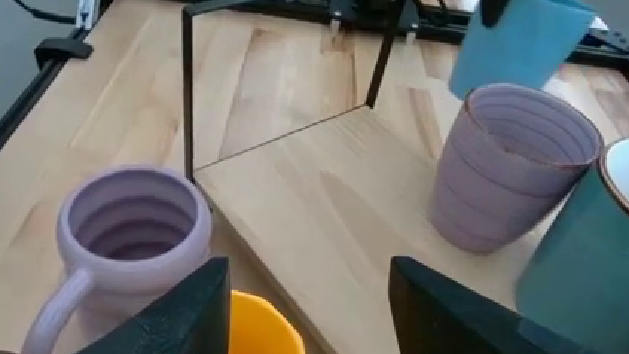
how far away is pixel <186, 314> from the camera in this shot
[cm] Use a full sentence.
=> The distance from the camera to pixel <186, 314> is 7.3cm.
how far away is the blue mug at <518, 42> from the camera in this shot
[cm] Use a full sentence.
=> The distance from the camera to the blue mug at <518, 42> is 40.1cm.
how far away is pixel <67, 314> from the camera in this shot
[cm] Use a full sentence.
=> The distance from the camera to pixel <67, 314> is 22.6cm.
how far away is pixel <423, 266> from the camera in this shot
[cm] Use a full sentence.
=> The distance from the camera to pixel <423, 266> is 10.1cm.
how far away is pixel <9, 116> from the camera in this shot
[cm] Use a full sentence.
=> The distance from the camera to pixel <9, 116> is 45.2cm.
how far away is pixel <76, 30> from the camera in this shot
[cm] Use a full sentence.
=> The distance from the camera to pixel <76, 30> is 58.1cm.
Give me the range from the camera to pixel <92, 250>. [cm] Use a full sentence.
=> The distance between the camera and pixel <92, 250> comes out to 28.5cm.
